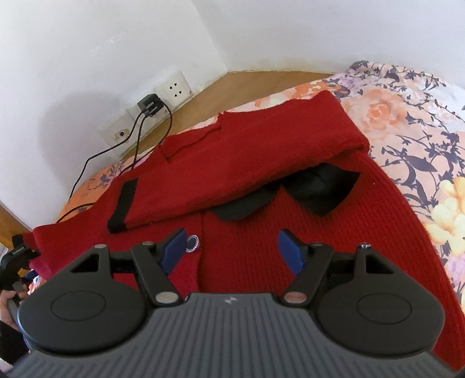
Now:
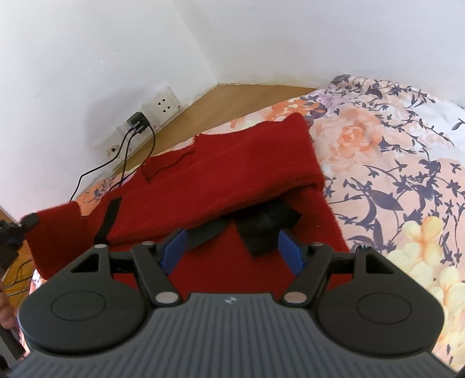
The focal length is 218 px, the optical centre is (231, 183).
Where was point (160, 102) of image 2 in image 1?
[171, 86]
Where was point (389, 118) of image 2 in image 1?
[408, 98]
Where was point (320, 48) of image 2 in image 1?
[339, 35]
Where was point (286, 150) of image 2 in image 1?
[326, 119]
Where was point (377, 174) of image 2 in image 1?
[409, 143]
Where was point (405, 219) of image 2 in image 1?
[440, 179]
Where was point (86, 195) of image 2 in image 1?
[91, 182]
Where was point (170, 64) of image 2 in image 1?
[182, 49]
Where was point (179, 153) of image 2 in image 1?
[201, 131]
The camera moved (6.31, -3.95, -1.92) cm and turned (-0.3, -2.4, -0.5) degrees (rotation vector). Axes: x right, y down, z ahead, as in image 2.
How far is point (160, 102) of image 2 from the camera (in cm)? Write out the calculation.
Same point in image 1: (171, 86)
Lens distortion: too large to triangulate
Depth by eye ≈ 56.0 cm
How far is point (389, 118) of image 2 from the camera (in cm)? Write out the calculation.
Same point in image 1: (408, 98)
Lens distortion: too large to triangulate
Depth by eye ≈ 24.6 cm
